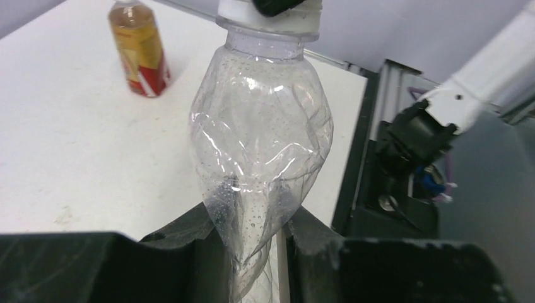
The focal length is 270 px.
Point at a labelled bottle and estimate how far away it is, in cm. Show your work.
Position in the image: (132, 20)
Edges: (119, 53), (160, 41)
Apparent size = √((160 − 119)² + (53 − 41)²) = 43 px
Physical size ≈ 6.5 cm
Distance = focal length × physical size / apparent size = 270 × 6.5 / 43 = 40.8 cm
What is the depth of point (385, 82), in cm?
62.6
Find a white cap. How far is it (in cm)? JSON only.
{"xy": [298, 21], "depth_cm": 8.0}
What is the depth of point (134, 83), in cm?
47.3
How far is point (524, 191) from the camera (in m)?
0.513
